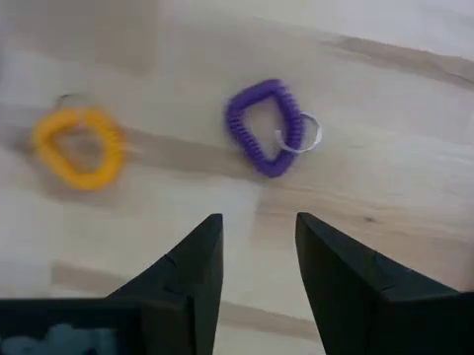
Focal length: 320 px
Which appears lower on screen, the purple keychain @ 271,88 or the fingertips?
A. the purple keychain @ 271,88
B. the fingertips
B.
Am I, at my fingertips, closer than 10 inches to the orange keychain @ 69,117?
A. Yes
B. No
A.
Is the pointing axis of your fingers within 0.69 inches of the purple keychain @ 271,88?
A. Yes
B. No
B.
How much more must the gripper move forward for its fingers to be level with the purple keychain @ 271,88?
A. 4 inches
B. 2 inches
A.
